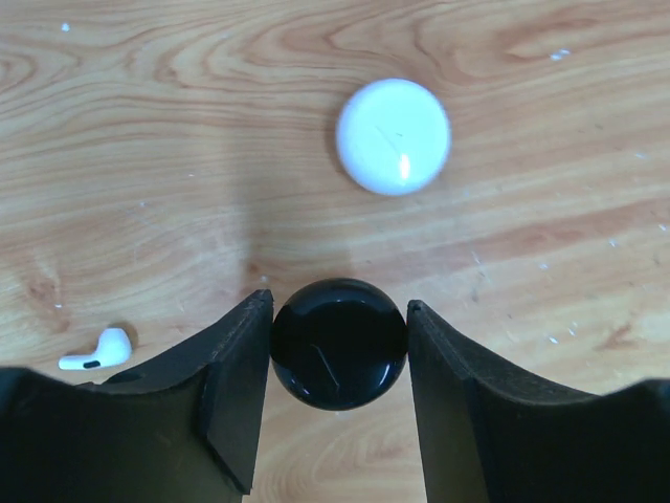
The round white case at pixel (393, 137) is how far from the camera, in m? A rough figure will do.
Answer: Approximately 0.17 m.
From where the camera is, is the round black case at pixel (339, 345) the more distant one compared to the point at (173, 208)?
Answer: No.
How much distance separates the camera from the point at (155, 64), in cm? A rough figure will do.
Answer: 18 cm or so.
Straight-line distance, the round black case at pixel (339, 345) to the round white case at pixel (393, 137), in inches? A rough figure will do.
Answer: Approximately 4 in.
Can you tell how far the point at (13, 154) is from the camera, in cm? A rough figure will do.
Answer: Its depth is about 17 cm.
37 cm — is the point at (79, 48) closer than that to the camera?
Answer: Yes.
